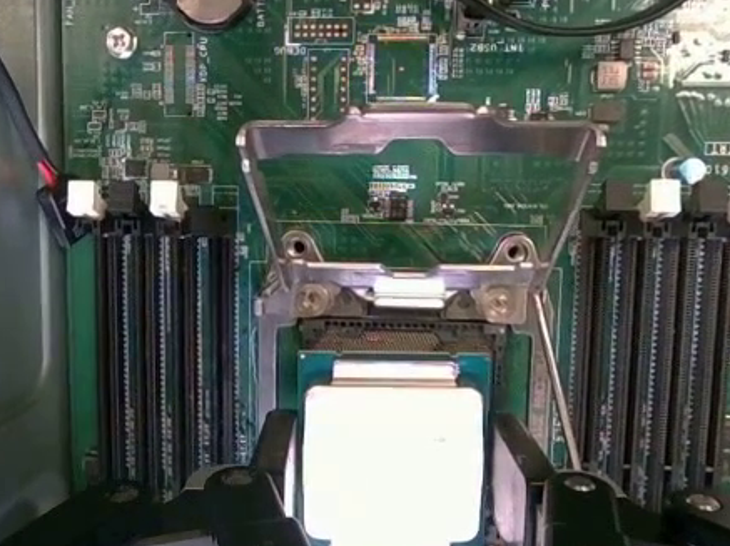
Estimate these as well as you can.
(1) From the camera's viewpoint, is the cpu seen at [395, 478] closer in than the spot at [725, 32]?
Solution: Yes
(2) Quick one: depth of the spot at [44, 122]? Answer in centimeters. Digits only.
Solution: 16.6
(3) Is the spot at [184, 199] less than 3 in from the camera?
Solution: No
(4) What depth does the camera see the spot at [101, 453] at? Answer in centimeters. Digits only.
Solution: 17.9
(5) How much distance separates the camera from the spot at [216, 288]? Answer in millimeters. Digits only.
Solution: 173
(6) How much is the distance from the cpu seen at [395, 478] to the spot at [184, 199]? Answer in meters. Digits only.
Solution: 0.089
